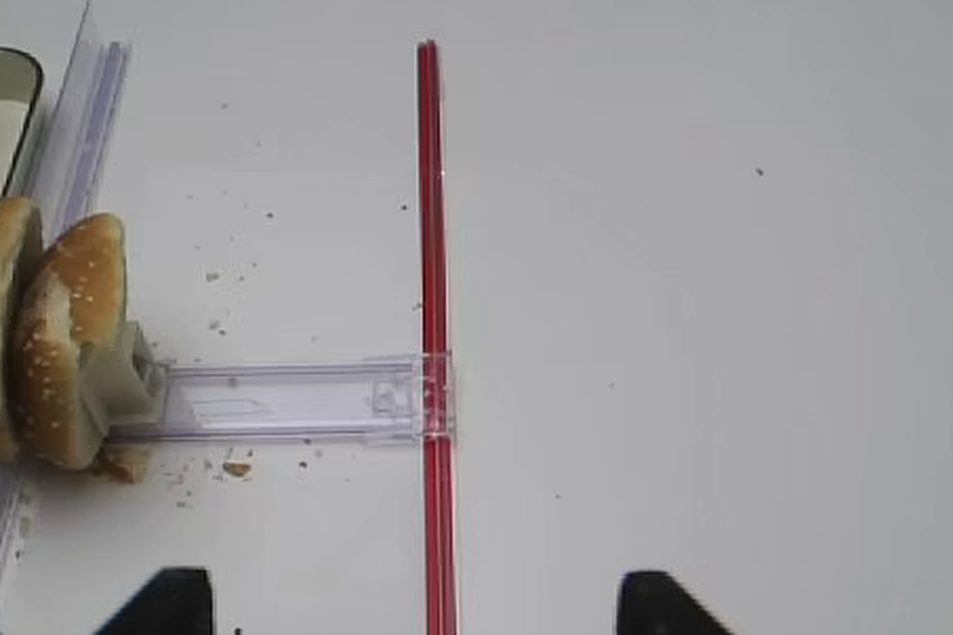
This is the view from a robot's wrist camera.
Relative to my fingertips, how far to the side is the red strip?
0.9 cm right
